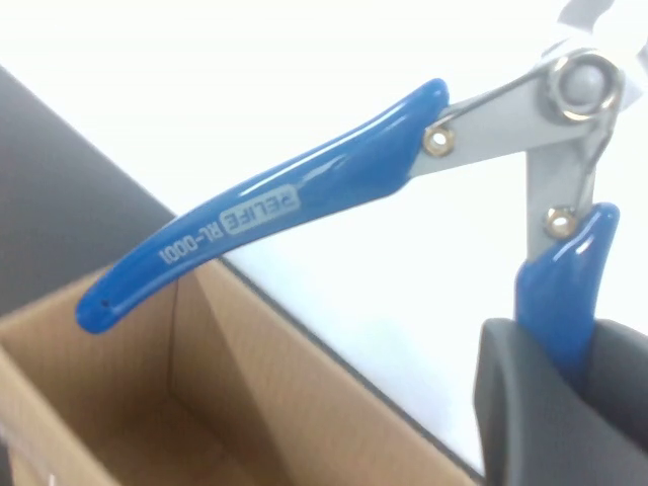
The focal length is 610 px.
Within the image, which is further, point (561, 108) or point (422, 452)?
point (422, 452)

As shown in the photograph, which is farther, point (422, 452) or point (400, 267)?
point (400, 267)

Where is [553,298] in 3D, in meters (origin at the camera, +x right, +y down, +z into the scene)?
(0.043, 0.009, 0.111)

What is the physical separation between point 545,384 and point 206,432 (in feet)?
1.033

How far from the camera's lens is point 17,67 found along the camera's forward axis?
0.618 meters

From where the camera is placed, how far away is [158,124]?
51.0 centimetres

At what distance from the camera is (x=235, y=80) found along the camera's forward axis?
0.438 meters

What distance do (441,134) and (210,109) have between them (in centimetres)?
38.3

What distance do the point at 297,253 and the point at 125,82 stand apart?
216 mm

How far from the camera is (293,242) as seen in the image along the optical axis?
457mm

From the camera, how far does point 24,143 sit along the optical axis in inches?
21.32

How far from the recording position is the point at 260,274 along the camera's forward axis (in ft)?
1.600

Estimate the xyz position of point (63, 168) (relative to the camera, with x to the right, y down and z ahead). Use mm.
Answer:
(-217, -70, 529)

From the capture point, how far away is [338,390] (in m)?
0.282

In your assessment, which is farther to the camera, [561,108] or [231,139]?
[231,139]

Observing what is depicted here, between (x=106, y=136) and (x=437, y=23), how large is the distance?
348 mm

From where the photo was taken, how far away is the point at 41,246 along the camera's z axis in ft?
1.486

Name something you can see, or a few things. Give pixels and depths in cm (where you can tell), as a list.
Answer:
- box (152, 406): 37.6 cm
- pliers (273, 212)
